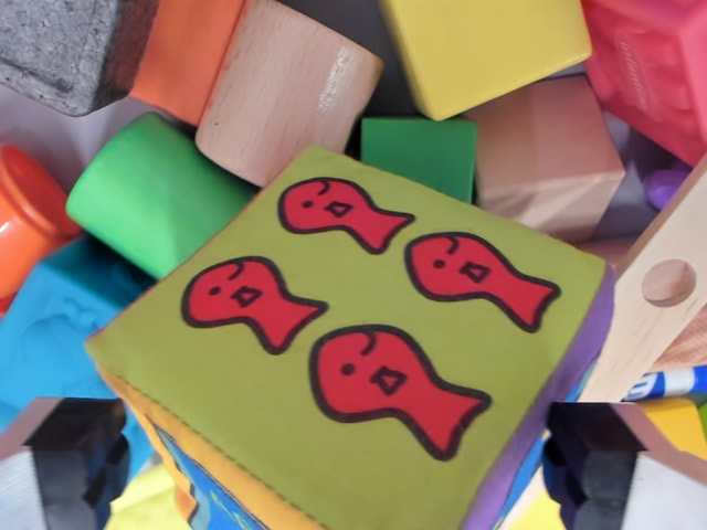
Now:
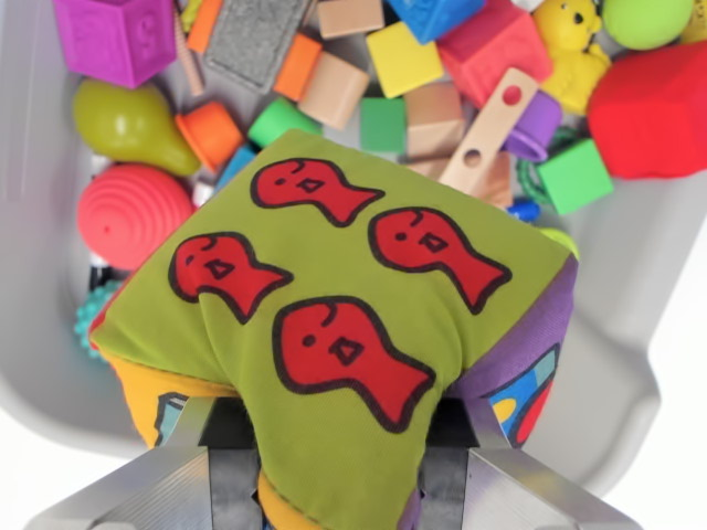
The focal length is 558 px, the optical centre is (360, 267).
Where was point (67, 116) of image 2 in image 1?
out of view
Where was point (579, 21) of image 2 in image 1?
out of view
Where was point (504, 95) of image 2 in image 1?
out of view
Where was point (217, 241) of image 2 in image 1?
moved
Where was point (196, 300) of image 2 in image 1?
moved
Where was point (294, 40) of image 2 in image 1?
out of view
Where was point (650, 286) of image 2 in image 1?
out of view
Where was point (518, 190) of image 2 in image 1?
out of view
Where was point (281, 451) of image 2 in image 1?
moved
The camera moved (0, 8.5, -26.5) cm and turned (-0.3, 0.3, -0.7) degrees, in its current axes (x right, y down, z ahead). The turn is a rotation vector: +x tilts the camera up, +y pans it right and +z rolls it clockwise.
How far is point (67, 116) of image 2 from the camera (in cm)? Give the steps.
Match in image 1: out of view, so can't triangulate
Estimated depth ≈ 43.0 cm
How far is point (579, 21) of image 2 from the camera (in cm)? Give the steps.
Match in image 1: out of view, so can't triangulate
Estimated depth ≈ 40.8 cm
